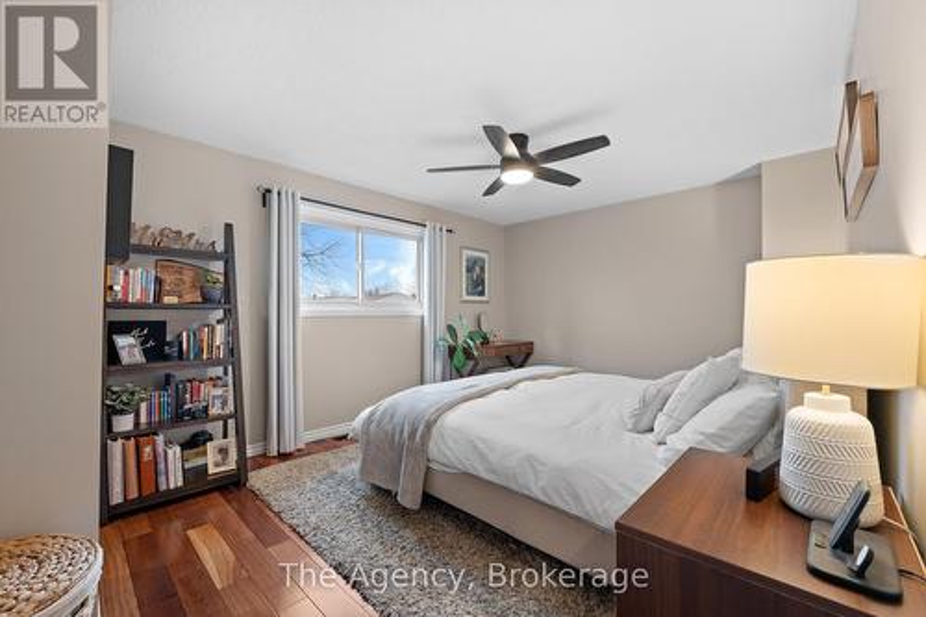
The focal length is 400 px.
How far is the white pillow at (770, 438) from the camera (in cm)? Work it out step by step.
Edge pixels: (783, 414), (751, 456)
True size ≈ 23.6 cm
Size in the image = √((783 - 751)² + (456 - 414)²) = 53 px
Distance from the camera = focal length · true size / size in the image = 400 · 23.6 / 53 = 178.1 cm
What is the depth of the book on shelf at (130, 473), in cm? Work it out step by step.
Edge pixels: (130, 438), (131, 500)
True size ≈ 34.5 cm
Size in the image = √((131 - 130)² + (500 - 438)²) = 62 px
Distance from the camera = focal length · true size / size in the image = 400 · 34.5 / 62 = 222.6 cm
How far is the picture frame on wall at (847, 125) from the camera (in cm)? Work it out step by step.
Edge pixels: (853, 80), (840, 181)
True size ≈ 38.1 cm
Size in the image = √((853 - 840)² + (181 - 80)²) = 102 px
Distance from the camera = focal length · true size / size in the image = 400 · 38.1 / 102 = 149.4 cm
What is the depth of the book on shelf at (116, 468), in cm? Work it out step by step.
Edge pixels: (115, 440), (116, 504)
True size ≈ 34.8 cm
Size in the image = √((116 - 115)² + (504 - 440)²) = 64 px
Distance from the camera = focal length · true size / size in the image = 400 · 34.8 / 64 = 217.5 cm
